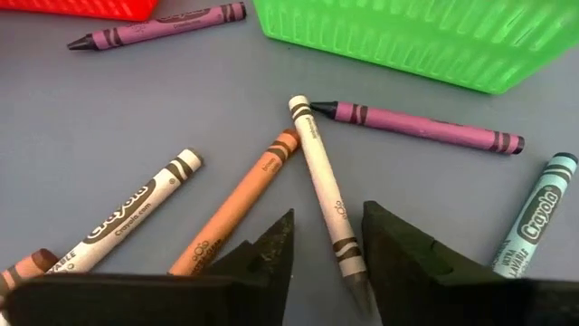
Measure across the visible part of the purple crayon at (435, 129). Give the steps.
Actual span: about 8.3 cm
Opposite edges: (310, 105), (523, 147)
Span in pixels = sqrt((523 - 310)^2 + (147 - 105)^2) = 217 px
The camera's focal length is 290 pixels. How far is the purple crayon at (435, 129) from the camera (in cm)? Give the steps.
Depth = focal length * actual span / span in pixels = 290 * 8.3 / 217 = 11.1 cm
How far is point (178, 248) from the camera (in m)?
0.094
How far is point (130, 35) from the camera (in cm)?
13.2
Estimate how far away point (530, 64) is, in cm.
10.9
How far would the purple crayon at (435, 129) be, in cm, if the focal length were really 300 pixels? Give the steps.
Depth = focal length * actual span / span in pixels = 300 * 8.3 / 217 = 11.5 cm
